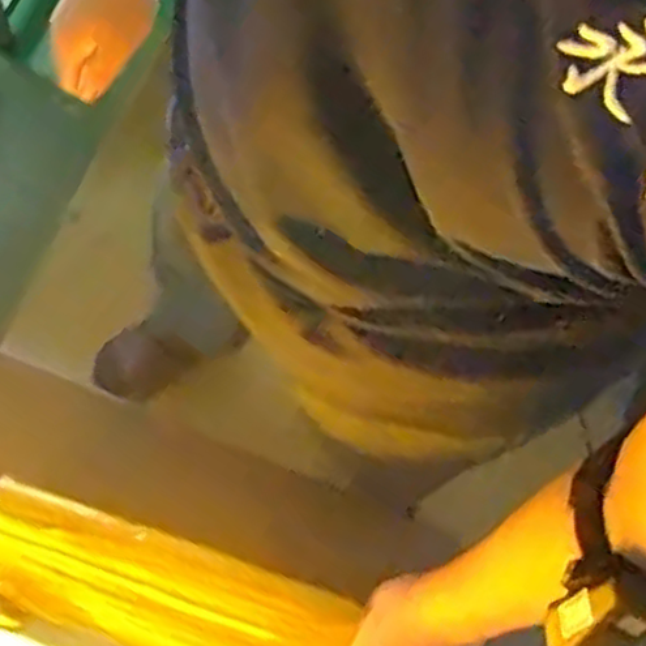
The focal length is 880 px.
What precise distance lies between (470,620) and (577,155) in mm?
429

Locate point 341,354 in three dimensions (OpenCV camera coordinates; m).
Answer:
(0.009, 0.018, 0.495)

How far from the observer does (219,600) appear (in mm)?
718

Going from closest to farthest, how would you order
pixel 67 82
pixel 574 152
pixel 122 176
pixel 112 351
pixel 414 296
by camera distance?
pixel 574 152
pixel 414 296
pixel 67 82
pixel 112 351
pixel 122 176

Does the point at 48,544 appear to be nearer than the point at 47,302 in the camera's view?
Yes

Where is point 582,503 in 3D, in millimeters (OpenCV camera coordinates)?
(133, 93, 467)

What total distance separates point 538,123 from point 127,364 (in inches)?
44.46

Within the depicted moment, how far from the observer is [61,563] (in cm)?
71.9

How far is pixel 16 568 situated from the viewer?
71.4 centimetres

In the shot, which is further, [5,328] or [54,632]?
[5,328]

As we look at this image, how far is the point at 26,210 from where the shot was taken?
1747mm

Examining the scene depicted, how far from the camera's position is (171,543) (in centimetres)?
71.1

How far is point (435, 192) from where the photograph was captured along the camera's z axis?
0.301m

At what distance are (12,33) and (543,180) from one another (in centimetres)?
176.5

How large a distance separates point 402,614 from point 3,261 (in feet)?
4.284

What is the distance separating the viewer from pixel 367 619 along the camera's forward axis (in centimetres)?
66.8

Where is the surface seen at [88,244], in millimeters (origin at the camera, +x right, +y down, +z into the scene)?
(-405, -135, 1486)

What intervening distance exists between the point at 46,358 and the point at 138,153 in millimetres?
401

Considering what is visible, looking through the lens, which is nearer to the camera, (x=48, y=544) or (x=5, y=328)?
(x=48, y=544)

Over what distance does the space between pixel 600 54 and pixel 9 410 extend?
1295 mm

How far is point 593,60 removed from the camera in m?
0.223

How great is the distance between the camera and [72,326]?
4.673 ft

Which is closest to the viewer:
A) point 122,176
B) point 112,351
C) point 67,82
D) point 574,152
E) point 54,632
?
point 574,152
